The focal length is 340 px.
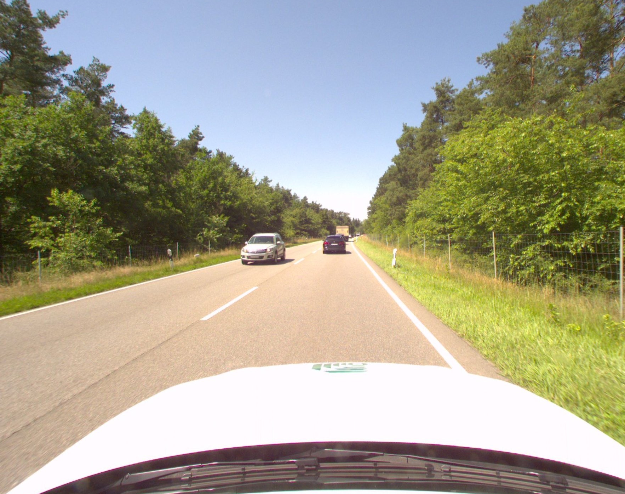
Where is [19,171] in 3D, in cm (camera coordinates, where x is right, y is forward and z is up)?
(-1407, 1747, 363)

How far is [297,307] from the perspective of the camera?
7254 millimetres

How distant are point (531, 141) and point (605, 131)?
2188mm

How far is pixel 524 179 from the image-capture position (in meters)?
12.3

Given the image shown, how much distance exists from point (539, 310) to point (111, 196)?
22517 mm

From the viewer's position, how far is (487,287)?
8.28 metres

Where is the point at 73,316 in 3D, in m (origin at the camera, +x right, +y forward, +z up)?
(-4.62, 7.11, -1.33)

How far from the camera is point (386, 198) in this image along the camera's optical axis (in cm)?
5625

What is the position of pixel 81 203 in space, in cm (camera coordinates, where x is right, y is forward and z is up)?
(-1059, 1660, 202)

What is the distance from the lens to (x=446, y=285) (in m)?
9.26

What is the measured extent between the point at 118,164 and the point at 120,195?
250 centimetres

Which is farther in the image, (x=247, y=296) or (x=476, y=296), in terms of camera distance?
(x=247, y=296)

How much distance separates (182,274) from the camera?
14309 millimetres

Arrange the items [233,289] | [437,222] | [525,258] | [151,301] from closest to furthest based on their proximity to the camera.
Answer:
[151,301] → [233,289] → [525,258] → [437,222]

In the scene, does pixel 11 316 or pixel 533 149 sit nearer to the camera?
pixel 11 316

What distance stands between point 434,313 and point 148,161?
27.9 metres

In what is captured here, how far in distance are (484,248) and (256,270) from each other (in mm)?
12479

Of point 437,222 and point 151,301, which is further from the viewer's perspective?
point 437,222

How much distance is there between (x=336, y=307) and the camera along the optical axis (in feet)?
23.8

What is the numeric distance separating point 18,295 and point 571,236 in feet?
56.0

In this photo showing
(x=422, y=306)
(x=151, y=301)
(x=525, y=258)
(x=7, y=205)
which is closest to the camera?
(x=422, y=306)

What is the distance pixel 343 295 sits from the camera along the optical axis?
28.0ft

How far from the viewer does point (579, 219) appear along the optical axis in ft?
37.0
